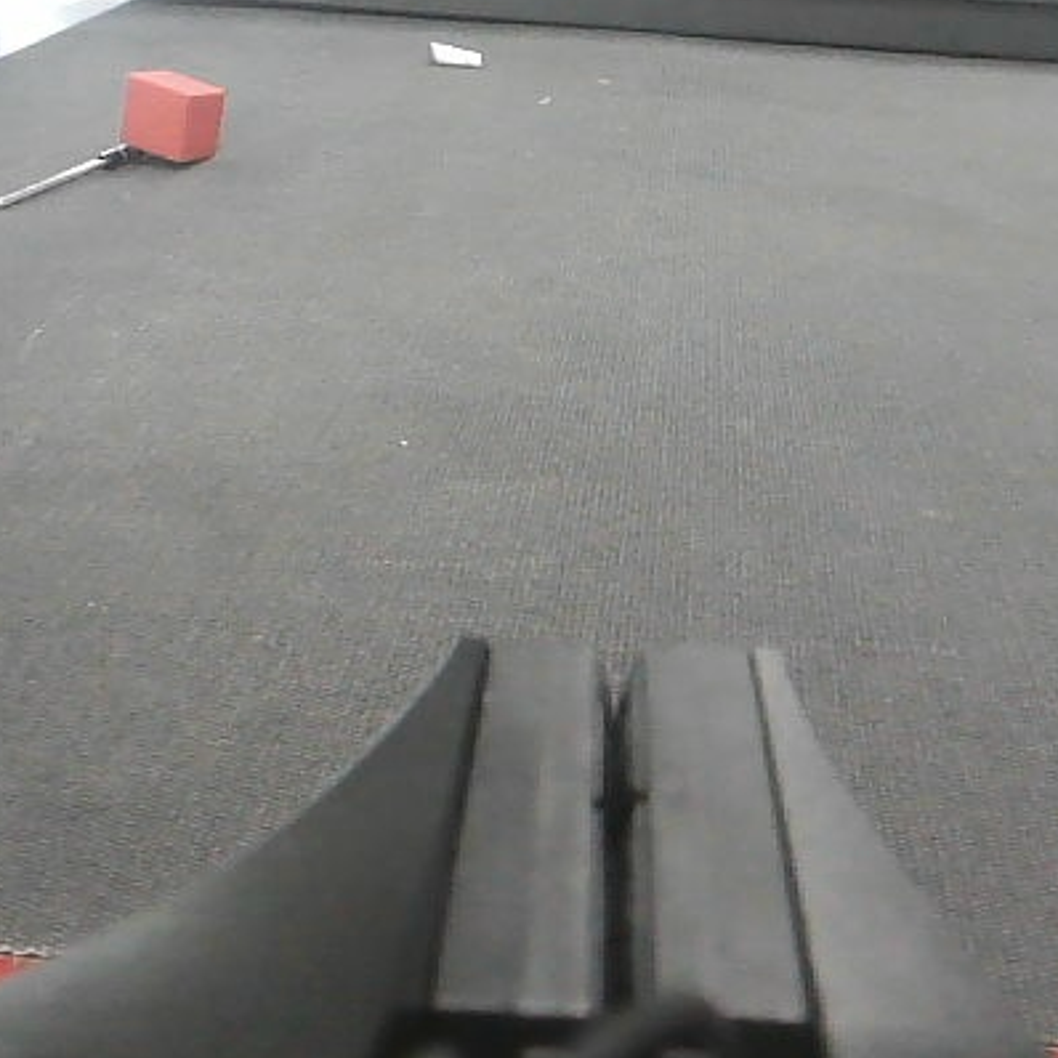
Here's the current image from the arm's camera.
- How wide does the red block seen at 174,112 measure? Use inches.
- roughly 1.8 in
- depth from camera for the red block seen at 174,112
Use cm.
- Around 66.4 cm.
